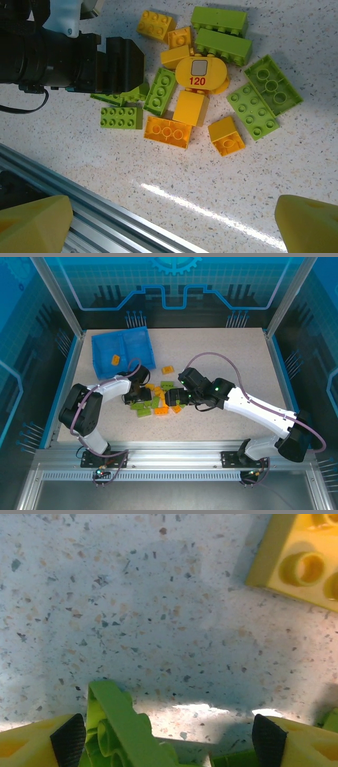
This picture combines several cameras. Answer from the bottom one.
<question>Which of these is closer to the viewer: the spot at (221, 758) or the tilted green brick seen at (119, 728)? Use a full sentence.</question>
<answer>Of the tilted green brick seen at (119, 728) and the spot at (221, 758), the one nearer the lens is the tilted green brick seen at (119, 728).</answer>
<question>Which of these is closer to the viewer: the spot at (44, 736) or the spot at (103, 647)? Use a full sentence.</question>
<answer>Of the spot at (103, 647) and the spot at (44, 736), the one nearer the lens is the spot at (44, 736).</answer>
<question>Which of these is closer to the viewer: the spot at (227, 761) or the spot at (30, 516)? Use a full sentence.</question>
<answer>Of the spot at (30, 516) and the spot at (227, 761), the one nearer the lens is the spot at (30, 516).</answer>
